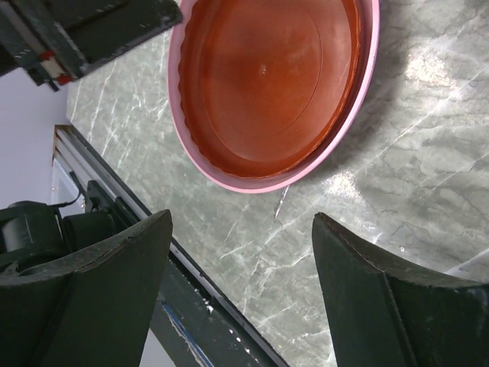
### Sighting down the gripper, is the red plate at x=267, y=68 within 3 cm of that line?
yes

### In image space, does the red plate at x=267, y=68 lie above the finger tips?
yes

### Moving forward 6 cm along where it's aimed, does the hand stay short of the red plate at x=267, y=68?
yes

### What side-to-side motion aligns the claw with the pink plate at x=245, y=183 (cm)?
0.1 to the right

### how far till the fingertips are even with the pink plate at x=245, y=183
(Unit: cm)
7.0

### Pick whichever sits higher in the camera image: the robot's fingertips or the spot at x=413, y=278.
the robot's fingertips

